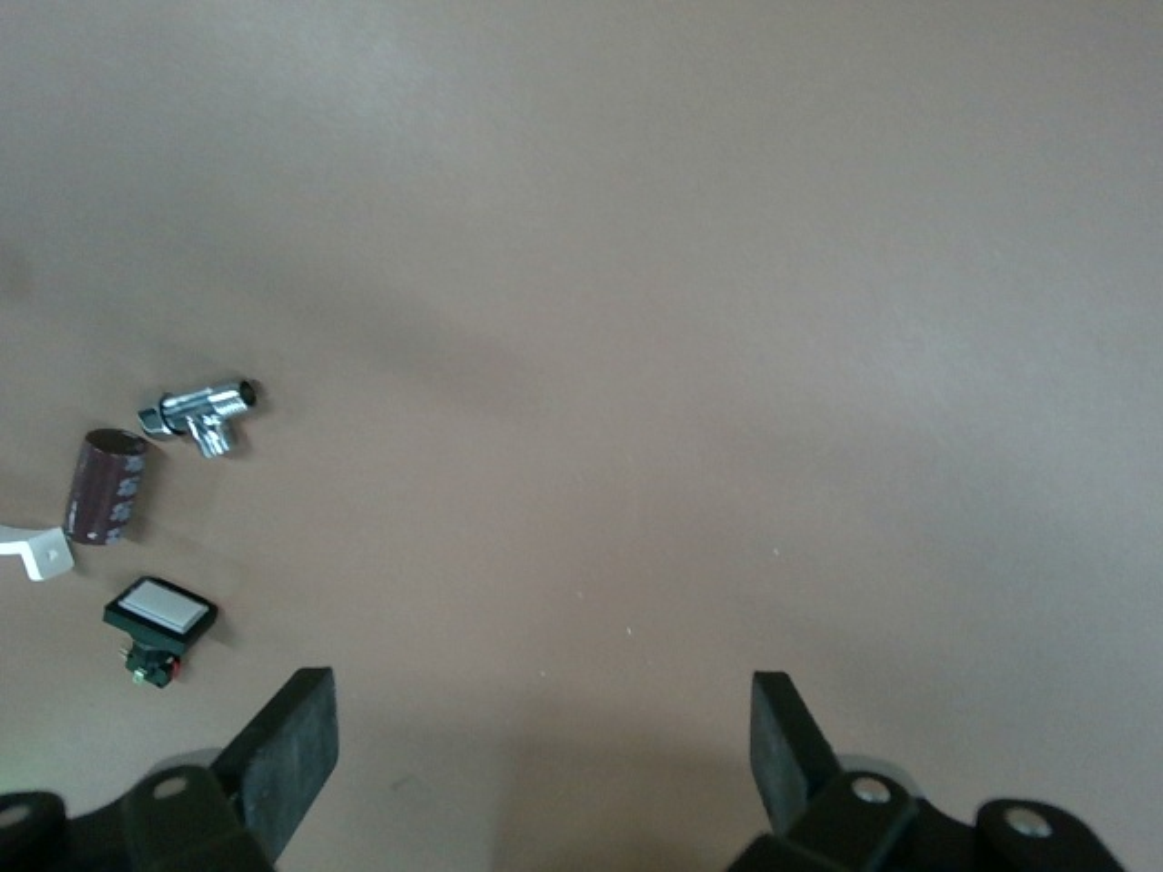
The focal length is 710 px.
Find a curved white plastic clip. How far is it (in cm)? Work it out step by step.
Pixel: (46, 554)
Edges: (36, 580), (37, 531)
Apparent span = √((37 - 36)² + (580 - 531)²) = 49 px
Real span ≈ 2.8 cm
Distance from the camera = focal length × real span / apparent span = 710 × 2.8 / 49 = 40.6 cm
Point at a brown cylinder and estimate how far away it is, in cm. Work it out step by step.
Pixel: (106, 480)
Edges: (91, 543), (119, 429)
Apparent span = √((119 - 91)² + (543 - 429)²) = 117 px
Real span ≈ 6.6 cm
Distance from the camera = focal length × real span / apparent span = 710 × 6.6 / 117 = 40.1 cm
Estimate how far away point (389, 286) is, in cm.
36.8
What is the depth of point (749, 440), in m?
0.376
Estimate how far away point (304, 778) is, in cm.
13.5
